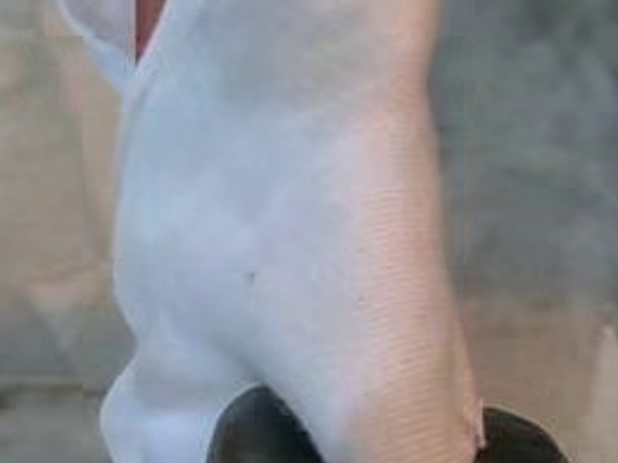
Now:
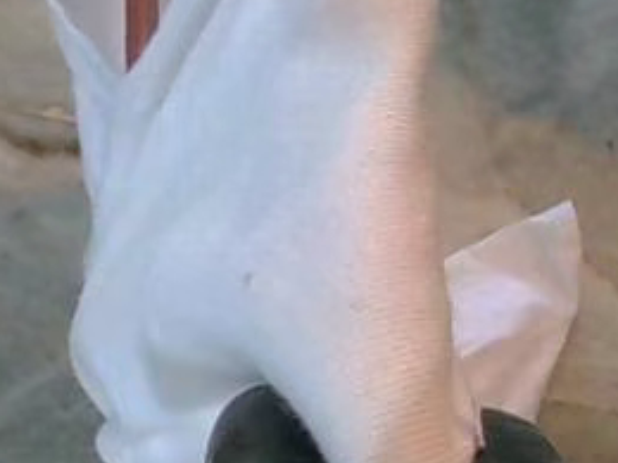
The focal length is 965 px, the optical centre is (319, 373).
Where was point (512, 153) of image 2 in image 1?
hidden
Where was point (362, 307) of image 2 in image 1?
moved
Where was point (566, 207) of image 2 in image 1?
hidden
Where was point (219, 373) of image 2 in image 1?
moved
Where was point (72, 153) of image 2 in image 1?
out of view
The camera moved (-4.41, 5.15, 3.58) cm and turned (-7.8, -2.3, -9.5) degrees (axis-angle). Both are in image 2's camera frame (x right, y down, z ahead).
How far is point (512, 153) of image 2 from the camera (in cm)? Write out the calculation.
Same point in image 1: hidden, so can't triangulate
Depth by eye ≈ 76.0 cm
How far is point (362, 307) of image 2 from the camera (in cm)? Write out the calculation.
Same point in image 1: it moved, so can't triangulate
Depth by eye ≈ 7.3 cm
